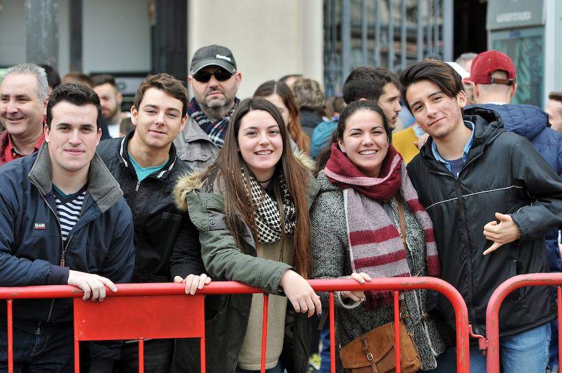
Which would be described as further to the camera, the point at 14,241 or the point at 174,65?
the point at 174,65

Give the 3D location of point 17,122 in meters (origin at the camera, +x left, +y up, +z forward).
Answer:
(1.51, 0.37, 4.24)

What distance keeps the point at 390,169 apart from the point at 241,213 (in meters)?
0.79

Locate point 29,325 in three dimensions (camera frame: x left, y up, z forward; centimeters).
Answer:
(114, -64, 338)

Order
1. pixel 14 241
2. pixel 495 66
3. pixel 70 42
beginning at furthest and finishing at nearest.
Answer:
pixel 70 42, pixel 495 66, pixel 14 241

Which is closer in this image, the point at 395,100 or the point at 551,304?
the point at 551,304

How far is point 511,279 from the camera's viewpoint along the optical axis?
3.38 m

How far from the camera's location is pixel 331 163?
3.75m

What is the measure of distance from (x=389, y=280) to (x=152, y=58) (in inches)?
350

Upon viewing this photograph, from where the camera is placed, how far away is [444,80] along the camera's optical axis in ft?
12.3

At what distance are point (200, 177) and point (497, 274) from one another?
1.51 metres

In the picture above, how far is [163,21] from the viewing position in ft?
29.7

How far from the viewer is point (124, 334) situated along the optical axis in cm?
338

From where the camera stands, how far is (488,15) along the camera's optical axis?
663cm

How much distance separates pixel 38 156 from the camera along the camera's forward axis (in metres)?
3.42

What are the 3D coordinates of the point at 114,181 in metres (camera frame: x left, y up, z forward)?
(0.78, 0.02, 3.47)

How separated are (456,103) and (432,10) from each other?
5.60m

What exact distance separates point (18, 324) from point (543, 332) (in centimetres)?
247

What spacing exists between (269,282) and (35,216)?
1.09m

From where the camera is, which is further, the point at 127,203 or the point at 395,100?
the point at 395,100

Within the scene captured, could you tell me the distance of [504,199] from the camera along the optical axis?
3.58 metres

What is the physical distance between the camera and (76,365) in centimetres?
331

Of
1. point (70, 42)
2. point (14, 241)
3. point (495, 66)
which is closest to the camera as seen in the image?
point (14, 241)
